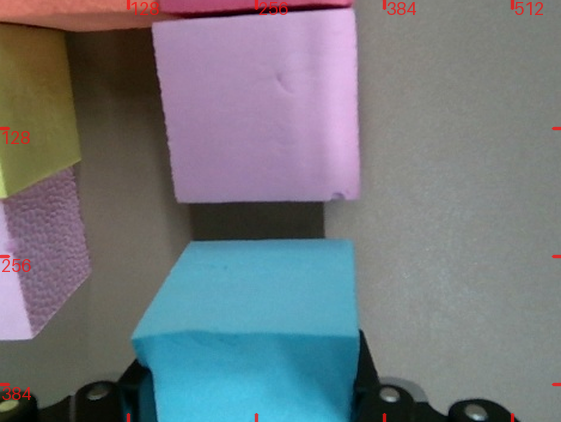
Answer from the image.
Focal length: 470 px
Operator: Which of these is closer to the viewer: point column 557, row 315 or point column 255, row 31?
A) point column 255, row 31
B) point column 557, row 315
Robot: A
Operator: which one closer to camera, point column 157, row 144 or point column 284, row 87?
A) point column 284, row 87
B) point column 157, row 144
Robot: A
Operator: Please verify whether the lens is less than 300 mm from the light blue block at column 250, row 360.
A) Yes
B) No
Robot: A
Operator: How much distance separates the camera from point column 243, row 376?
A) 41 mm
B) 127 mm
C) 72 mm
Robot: B
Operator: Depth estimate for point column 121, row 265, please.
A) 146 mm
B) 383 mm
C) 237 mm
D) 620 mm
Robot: C
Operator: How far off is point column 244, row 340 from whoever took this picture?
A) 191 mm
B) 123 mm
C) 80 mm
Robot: B
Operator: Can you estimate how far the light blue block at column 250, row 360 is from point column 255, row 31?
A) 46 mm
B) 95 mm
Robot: B
